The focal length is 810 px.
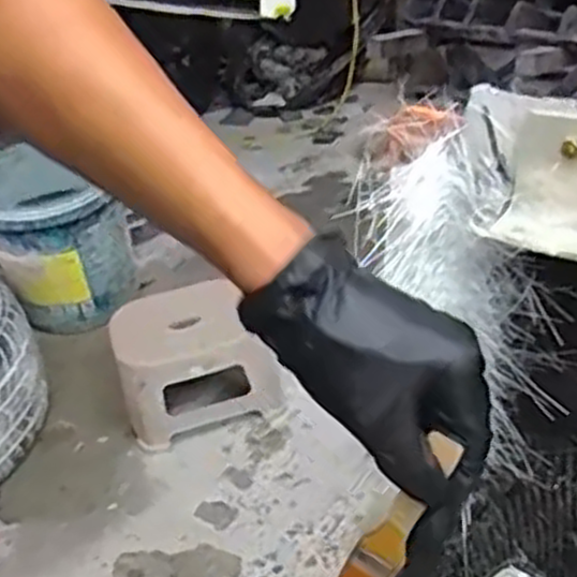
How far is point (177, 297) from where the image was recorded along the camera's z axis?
141.6 centimetres

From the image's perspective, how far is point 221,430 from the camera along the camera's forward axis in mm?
1390

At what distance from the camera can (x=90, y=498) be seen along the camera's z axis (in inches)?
52.61

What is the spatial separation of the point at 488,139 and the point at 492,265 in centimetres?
6.9

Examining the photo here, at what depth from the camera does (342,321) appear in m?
0.353

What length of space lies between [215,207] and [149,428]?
105.9 centimetres

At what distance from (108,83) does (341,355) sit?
0.156m

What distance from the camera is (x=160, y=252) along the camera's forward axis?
1910mm

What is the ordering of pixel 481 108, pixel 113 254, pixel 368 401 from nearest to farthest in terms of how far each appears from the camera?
1. pixel 368 401
2. pixel 481 108
3. pixel 113 254

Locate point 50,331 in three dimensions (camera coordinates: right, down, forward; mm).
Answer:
(-485, 93, 1703)

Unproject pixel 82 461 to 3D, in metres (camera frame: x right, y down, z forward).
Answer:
(-0.358, 0.303, 1.419)

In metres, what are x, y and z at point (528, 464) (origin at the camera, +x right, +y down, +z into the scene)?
(0.143, 0.105, 0.469)

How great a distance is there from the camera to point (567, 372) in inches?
17.50

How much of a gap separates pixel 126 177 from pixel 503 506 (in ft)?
0.949

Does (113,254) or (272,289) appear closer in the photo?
(272,289)

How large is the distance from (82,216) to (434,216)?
1247mm

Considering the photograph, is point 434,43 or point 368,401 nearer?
point 368,401

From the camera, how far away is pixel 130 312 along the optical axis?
140.1cm

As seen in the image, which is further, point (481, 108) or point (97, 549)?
point (97, 549)

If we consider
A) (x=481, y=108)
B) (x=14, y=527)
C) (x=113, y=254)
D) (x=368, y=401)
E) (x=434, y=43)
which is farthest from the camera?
(x=434, y=43)

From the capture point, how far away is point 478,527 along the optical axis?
1.596 ft

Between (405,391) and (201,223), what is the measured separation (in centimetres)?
11.7

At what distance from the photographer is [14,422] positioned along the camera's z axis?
4.479 feet
